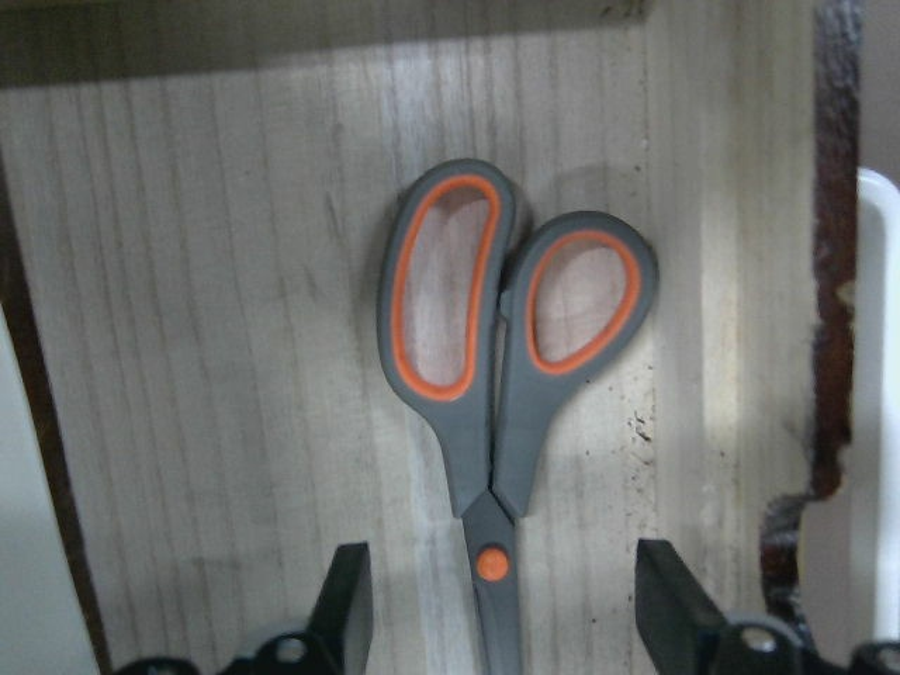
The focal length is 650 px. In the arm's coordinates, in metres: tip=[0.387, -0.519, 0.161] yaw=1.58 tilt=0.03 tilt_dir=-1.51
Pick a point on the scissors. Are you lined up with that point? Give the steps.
Scissors: pixel (494, 466)
Where the gripper would land: (495, 510)
Offset right in the image ≈ 0.000 m
Offset up in the image ≈ 0.014 m
Image right, in the arm's axes = (cos(yaw), sin(yaw)) = (cos(1.58), sin(1.58)) = (-0.009, 1.000)
Image up, in the arm's axes = (-sin(yaw), cos(yaw)) = (-1.000, -0.009)
Move = offset right × image right + offset up × image up = 0.000 × (-0.009, 1.000) + 0.014 × (-1.000, -0.009) = (-0.014, 0.000) m
New position = tip + move = (0.387, -0.519) + (-0.014, 0.000) = (0.373, -0.519) m
Distance to move = √((-0.014)² + 0.000²) = 0.014 m
Lined up (within 0.02 m)? 0.014 < 0.02, so yes
